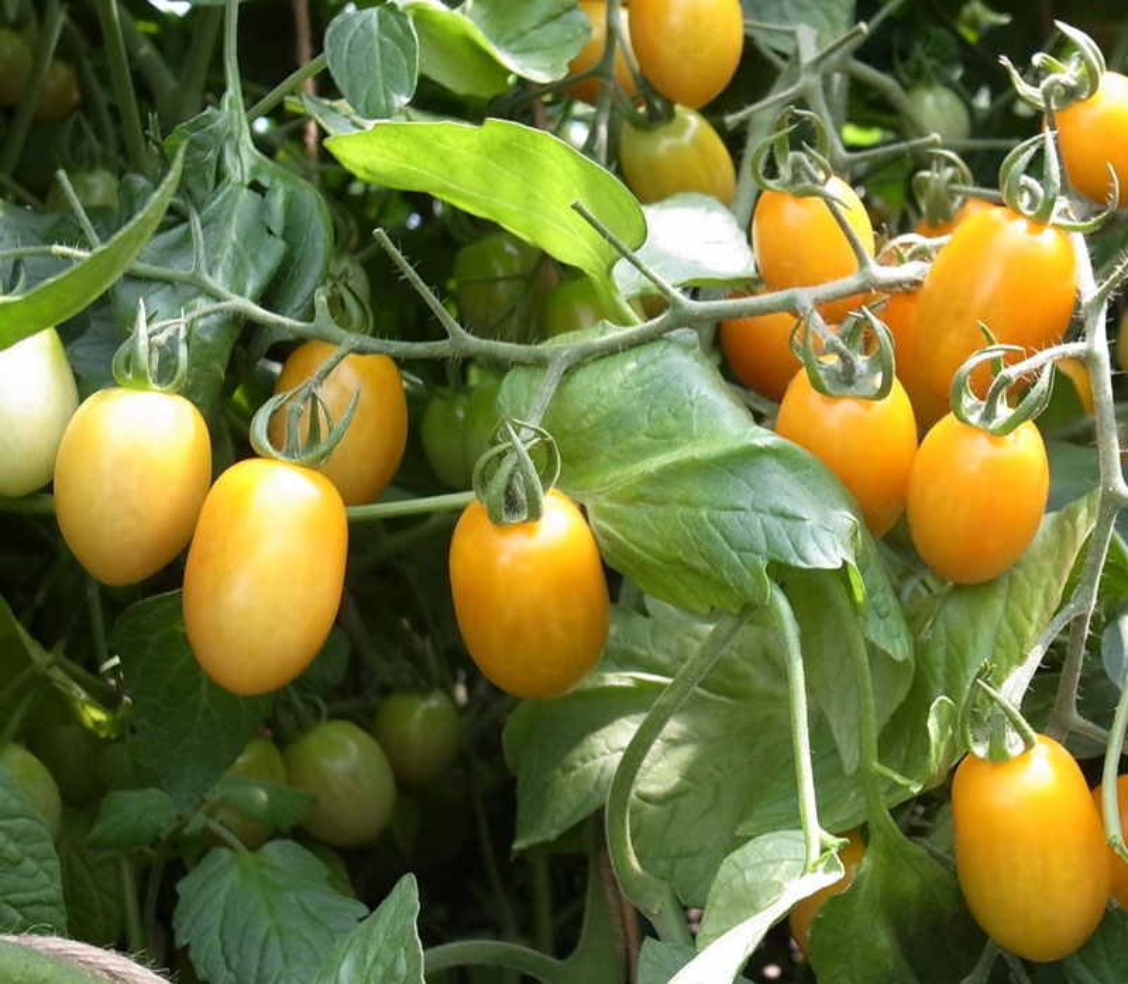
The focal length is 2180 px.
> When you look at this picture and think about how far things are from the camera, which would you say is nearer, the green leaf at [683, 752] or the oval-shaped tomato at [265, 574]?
Closer: the oval-shaped tomato
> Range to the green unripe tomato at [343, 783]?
The depth is 467 mm.
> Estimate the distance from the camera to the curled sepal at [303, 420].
Approximately 389 mm.
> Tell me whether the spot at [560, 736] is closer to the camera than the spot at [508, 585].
nope
